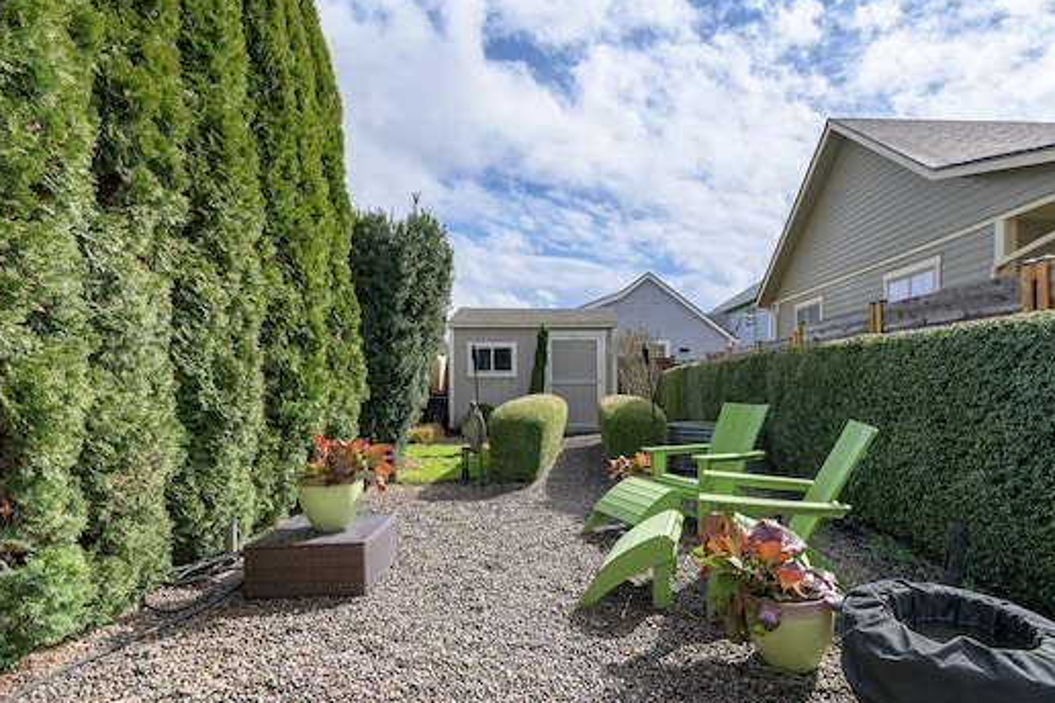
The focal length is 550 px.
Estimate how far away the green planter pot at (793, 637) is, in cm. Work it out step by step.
Endpoints: (753, 637), (832, 637)
Actual size ~ 31.9 cm
Size in pixels = 832 - 753 = 79 px
Depth = focal length * actual size / size in pixels = 550 * 31.9 / 79 = 222.1 cm
